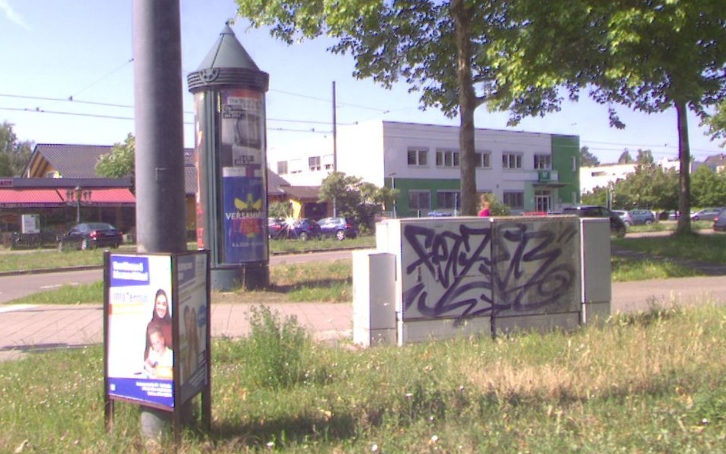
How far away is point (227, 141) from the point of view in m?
15.2

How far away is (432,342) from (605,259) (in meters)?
2.43

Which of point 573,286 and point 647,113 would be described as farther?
point 647,113

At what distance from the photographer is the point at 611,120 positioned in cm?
2263

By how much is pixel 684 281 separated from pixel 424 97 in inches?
444

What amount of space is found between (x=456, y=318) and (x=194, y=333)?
4.53 m

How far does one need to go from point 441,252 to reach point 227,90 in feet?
26.5

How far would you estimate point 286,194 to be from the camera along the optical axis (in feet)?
203

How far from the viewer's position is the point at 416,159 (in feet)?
227

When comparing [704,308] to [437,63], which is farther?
[437,63]

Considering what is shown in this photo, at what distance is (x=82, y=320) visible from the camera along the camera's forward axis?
38.1 ft

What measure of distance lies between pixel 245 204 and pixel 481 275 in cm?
767

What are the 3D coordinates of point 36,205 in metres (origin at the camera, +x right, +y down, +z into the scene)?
(-19.75, -1.29, 44.65)

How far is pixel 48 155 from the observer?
2231 inches

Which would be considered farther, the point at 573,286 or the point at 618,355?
the point at 573,286

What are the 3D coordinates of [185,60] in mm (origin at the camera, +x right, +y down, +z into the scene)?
(-1135, -1015, 4732)

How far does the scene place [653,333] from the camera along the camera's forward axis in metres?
8.73

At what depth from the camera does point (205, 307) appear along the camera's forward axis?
4921mm

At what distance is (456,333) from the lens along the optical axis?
28.5ft

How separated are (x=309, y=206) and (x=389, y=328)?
53.4m

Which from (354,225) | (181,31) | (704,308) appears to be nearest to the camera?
(181,31)

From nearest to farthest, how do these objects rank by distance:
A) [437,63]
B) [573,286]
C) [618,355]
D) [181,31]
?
[181,31], [618,355], [573,286], [437,63]

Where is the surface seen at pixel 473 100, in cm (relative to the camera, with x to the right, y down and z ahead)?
(293, -326, 2018)
